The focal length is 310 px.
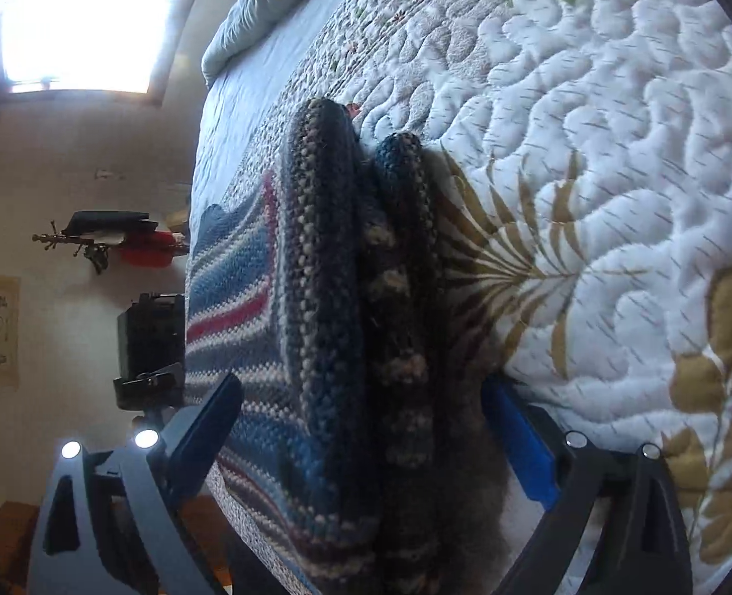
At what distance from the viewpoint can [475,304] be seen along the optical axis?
0.111 meters

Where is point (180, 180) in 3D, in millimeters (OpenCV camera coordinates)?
(-1781, -1113, 2409)

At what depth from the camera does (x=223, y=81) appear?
877mm

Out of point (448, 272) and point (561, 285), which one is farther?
point (448, 272)

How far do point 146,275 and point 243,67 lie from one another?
6.845 ft

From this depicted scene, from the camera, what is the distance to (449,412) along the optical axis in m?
0.119

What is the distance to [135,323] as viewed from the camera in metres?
1.853

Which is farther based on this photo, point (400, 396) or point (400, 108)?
point (400, 108)

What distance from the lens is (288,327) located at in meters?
0.095

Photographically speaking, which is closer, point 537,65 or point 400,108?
point 537,65

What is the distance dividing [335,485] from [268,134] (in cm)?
43.6

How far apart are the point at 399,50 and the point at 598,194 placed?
0.509ft

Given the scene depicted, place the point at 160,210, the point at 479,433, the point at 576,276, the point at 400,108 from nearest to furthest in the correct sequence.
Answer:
the point at 576,276 < the point at 479,433 < the point at 400,108 < the point at 160,210

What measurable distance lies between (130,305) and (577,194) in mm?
2787

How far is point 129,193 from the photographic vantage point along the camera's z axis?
2051mm

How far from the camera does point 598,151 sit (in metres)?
0.069

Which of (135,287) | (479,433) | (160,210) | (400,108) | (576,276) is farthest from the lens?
(160,210)

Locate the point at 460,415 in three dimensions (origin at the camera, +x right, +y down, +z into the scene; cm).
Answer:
(3.8, 4.8, 11.4)

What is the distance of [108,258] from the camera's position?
1.842 m

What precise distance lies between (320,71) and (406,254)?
0.833ft

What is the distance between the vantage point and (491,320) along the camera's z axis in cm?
10.5

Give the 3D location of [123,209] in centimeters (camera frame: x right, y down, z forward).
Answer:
(-214.7, -77.2, 202.3)

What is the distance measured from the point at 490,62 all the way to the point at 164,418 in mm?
408
